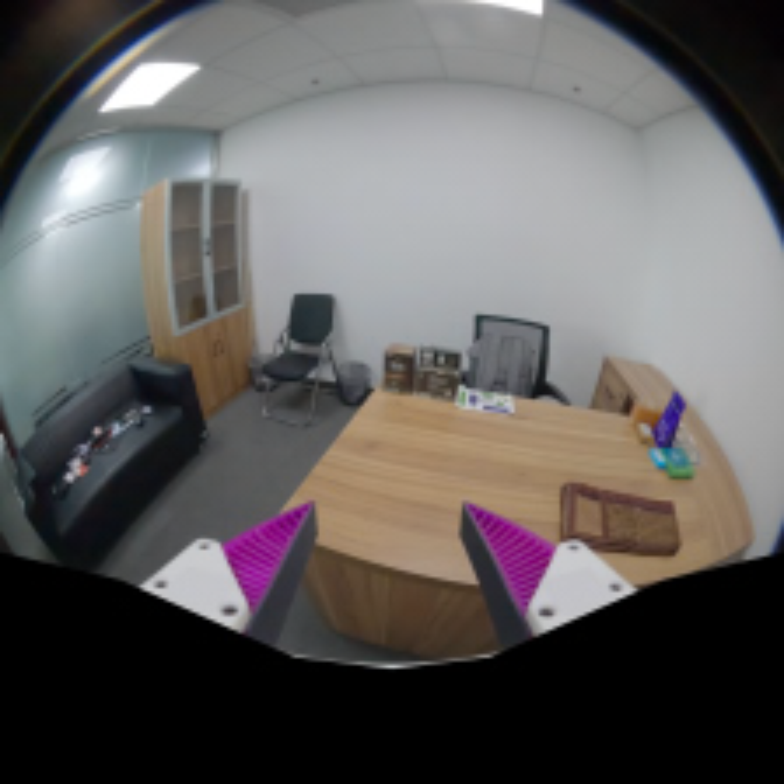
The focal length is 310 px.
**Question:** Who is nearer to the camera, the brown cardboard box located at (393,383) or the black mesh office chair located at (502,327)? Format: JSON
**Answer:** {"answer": "brown cardboard box"}

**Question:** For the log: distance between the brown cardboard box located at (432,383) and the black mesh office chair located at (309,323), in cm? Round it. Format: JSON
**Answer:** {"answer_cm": 151}

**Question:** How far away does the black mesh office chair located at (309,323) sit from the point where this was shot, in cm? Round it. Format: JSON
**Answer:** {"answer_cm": 221}

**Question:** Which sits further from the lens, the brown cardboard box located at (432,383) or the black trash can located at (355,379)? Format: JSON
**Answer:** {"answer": "black trash can"}

